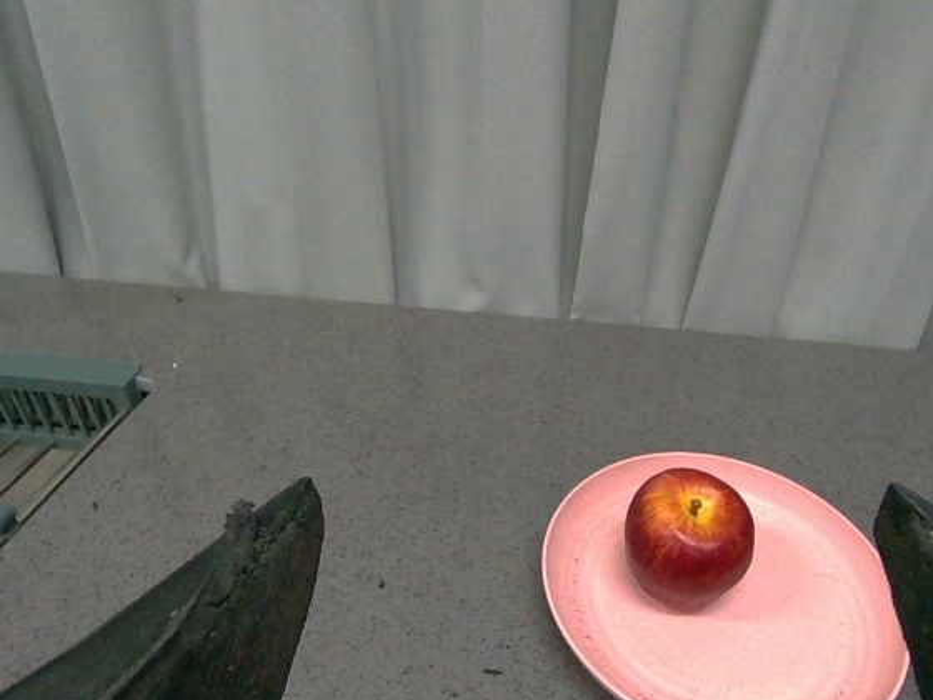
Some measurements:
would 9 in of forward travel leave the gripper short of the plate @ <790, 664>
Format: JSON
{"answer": false}
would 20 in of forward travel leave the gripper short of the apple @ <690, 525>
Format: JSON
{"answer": false}
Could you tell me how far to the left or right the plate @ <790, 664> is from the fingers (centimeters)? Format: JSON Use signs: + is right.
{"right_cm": 14}
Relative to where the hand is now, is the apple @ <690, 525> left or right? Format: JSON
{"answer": "right"}
